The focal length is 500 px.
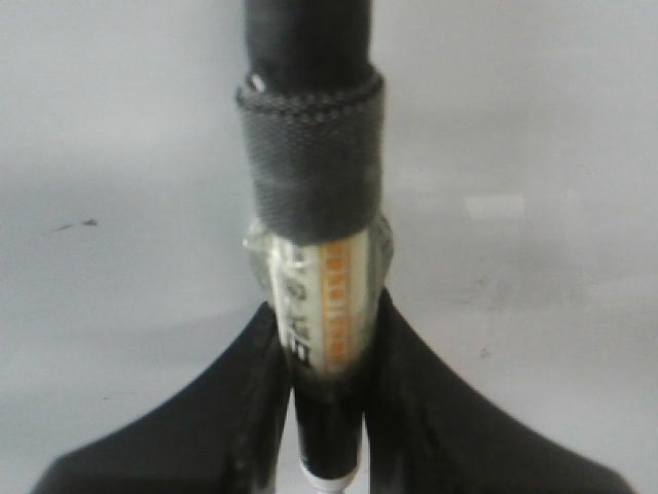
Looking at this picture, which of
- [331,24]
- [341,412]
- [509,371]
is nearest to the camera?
[331,24]

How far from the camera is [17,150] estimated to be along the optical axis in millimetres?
93

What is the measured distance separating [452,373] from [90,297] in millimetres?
83

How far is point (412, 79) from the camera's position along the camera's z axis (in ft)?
0.29

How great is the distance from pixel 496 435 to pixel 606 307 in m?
0.08

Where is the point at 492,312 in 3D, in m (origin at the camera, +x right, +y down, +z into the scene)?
(0.041, 0.022, 0.128)

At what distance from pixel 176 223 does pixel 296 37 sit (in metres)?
0.06

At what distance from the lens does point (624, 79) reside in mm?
90

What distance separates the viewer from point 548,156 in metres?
0.10

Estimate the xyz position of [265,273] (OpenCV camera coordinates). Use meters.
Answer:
(-0.012, 0.009, 0.096)

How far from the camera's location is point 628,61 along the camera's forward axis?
88mm

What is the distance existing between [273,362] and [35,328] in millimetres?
68

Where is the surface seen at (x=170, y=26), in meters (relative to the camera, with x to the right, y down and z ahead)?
(-0.025, -0.031, 0.081)

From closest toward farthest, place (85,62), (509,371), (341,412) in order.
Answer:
(85,62), (341,412), (509,371)

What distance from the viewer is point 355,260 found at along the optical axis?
0.271 feet

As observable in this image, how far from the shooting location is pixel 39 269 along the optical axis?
11.2cm

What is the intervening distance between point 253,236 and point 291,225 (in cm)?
2.8

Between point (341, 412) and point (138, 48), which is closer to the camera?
point (138, 48)

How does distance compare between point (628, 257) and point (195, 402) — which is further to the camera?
point (628, 257)

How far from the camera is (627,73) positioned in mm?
89

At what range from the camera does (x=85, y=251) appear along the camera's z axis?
0.11 meters

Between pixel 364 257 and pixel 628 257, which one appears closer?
pixel 364 257

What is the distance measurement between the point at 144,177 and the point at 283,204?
0.125 ft
